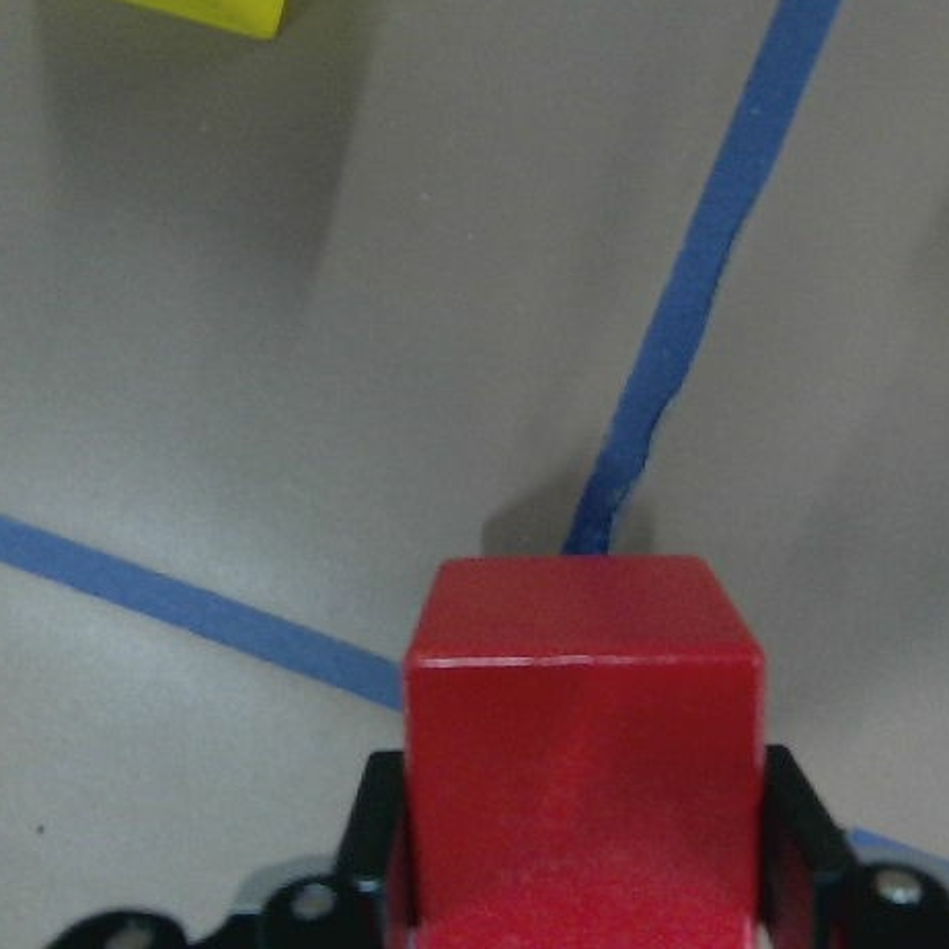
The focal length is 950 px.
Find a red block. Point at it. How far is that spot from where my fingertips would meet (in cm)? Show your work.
Where the fingertips would meet: pixel (577, 806), depth ≈ 16.0 cm
Red block: pixel (586, 687), depth ≈ 12.6 cm
Ahead = object depth − fingertip depth = 12.6 − 16.0 = -3.4 cm
Right of the fingertips ≈ -0.1 cm
Down from the fingertips ≈ -2.9 cm
Straight-line distance = √(ahead² + right² + down²) = √((-3.4)² + (-0.1)² + (-2.9)²) = 4.5 cm
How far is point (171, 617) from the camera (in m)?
0.193
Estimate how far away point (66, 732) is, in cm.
20.0
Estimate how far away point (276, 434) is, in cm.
18.4
